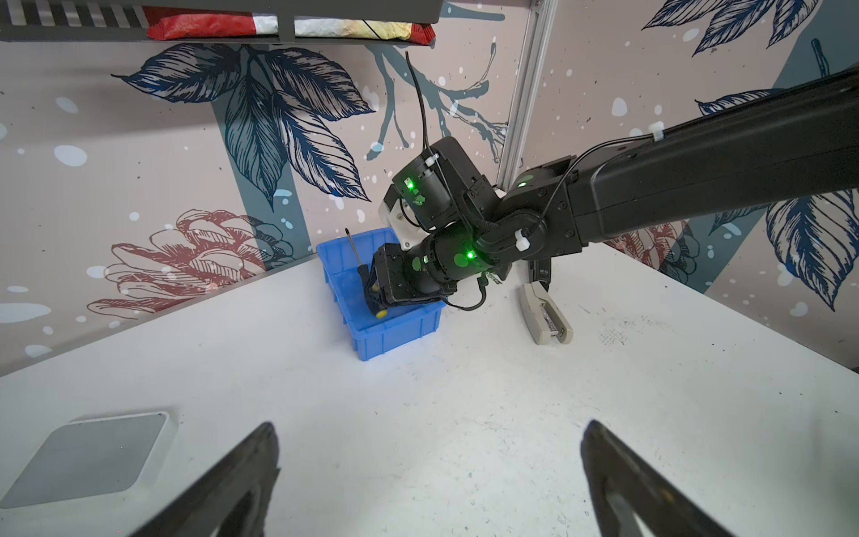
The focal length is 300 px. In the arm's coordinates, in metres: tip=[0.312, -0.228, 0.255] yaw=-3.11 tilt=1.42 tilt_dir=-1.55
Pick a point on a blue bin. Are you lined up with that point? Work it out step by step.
Blue bin: pixel (410, 321)
Going straight down, the gripper lands: below the picture
Error right in the picture ≈ -0.011 m
Error up in the picture ≈ 0.229 m
Picture right, in the arm's axes = (cos(yaw), sin(yaw)) = (cos(-3.11), sin(-3.11)) = (-1.000, -0.032)
Picture up, in the arm's axes = (-sin(yaw), cos(yaw)) = (0.032, -1.000)
Move = error right × picture right + error up × picture up = -0.011 × (-1.000, -0.032) + 0.229 × (0.032, -1.000) = (0.018, -0.229) m
Target = tip + move = (0.312, -0.228) + (0.018, -0.229) = (0.330, -0.457) m
Distance to move = √(0.018² + (-0.229)²) = 0.230 m
Lined up (within 0.02 m)? 0.230 ≥ 0.02, so no
